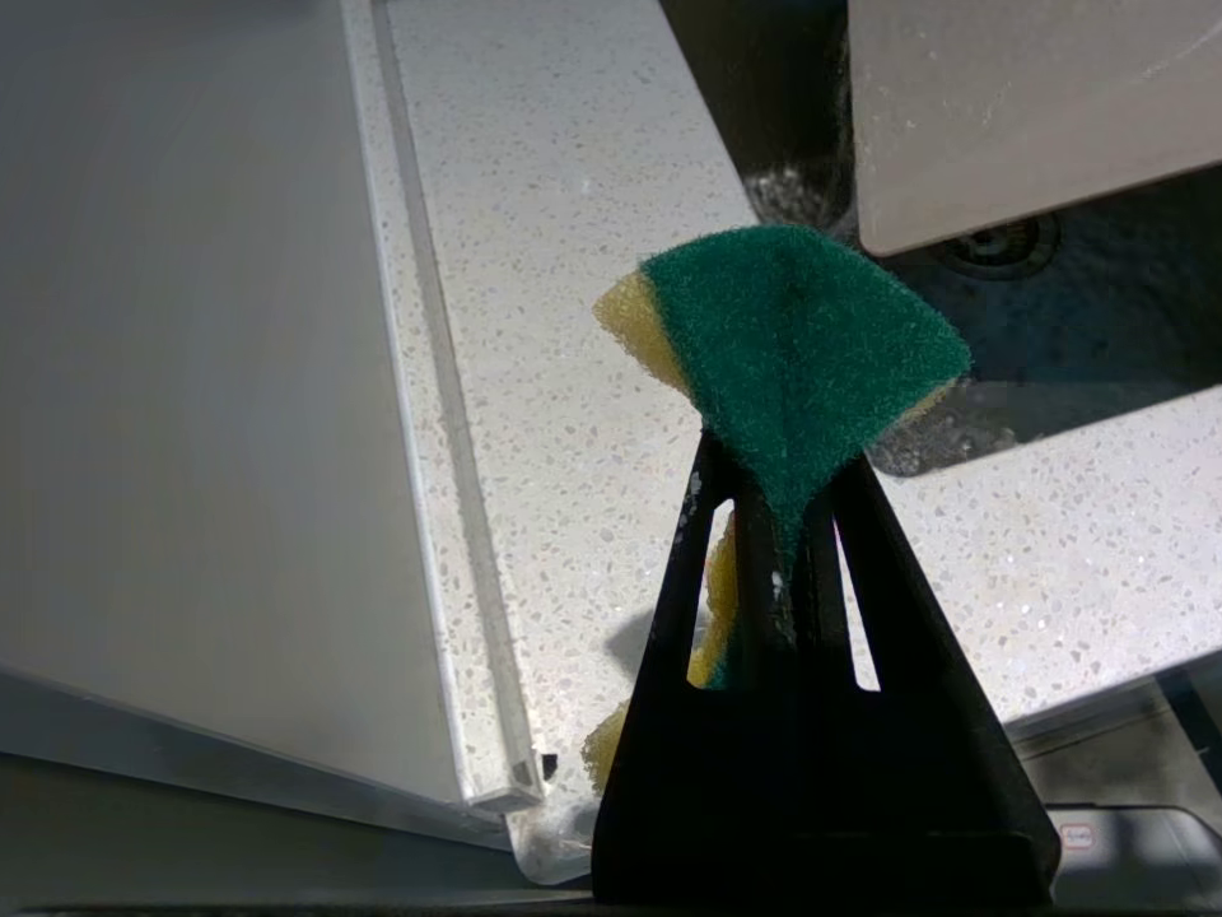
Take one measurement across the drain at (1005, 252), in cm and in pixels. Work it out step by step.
Real span ~ 9.8 cm
Opposite edges: (947, 266), (1058, 240)
Span in the image = sqrt((1058 - 947)**2 + (266 - 240)**2) = 114 px
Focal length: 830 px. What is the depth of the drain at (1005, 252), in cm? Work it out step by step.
Distance = focal length * real span / span in the image = 830 * 9.8 / 114 = 71.4 cm
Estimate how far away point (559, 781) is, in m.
0.284
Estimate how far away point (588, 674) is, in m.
0.300
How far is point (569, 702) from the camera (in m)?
0.296
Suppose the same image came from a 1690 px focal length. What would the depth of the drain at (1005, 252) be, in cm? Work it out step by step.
Distance = focal length * real span / span in the image = 1690 * 9.8 / 114 = 145.3 cm
